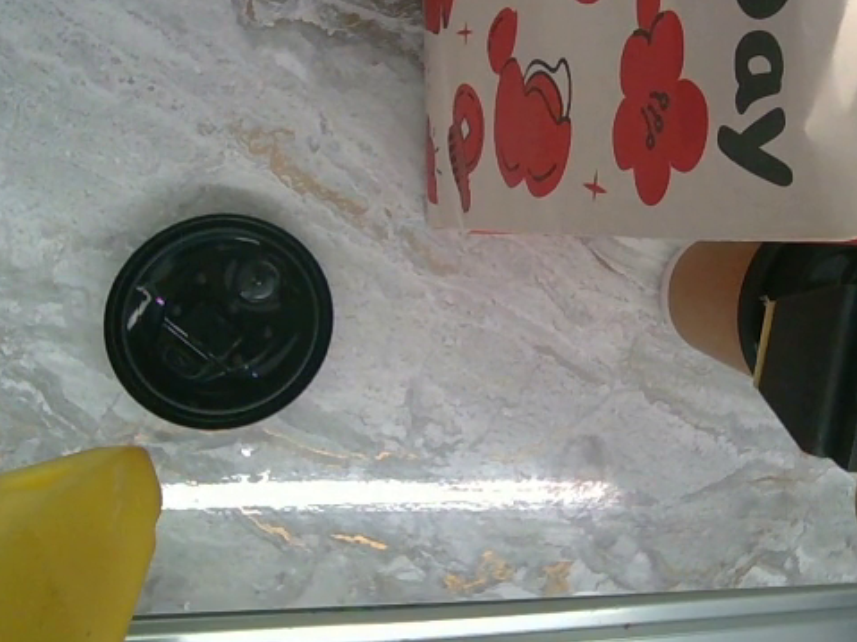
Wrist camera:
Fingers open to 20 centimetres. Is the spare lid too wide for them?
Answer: No.
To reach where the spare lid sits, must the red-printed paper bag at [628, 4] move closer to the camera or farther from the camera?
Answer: Farther.
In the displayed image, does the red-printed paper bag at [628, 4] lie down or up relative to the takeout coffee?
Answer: Up.
